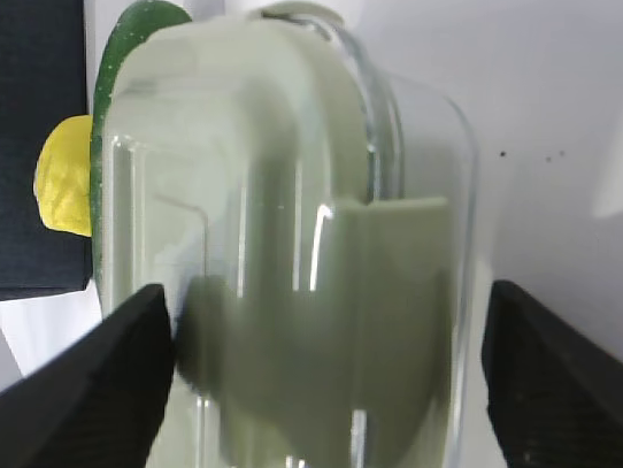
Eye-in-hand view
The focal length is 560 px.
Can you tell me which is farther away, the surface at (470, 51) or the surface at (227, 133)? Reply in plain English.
It's the surface at (470, 51).
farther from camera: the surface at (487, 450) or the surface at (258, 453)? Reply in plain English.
It would be the surface at (487, 450).
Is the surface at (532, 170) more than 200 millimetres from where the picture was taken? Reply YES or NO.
NO
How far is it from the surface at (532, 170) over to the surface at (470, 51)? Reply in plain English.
It's about 30 millimetres.
